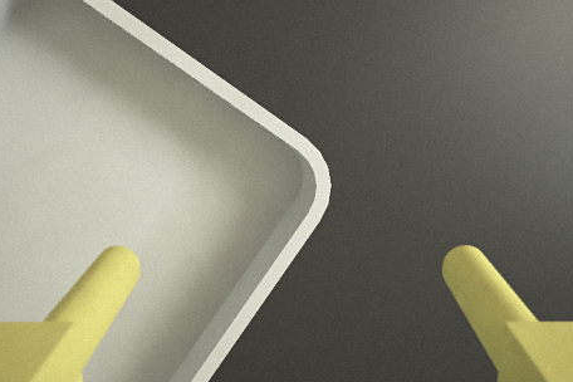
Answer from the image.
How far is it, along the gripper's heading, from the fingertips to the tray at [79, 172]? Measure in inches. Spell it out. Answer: Five inches
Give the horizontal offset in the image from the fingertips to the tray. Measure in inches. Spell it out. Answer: Left by four inches
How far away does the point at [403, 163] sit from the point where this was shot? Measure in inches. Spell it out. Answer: Eleven inches
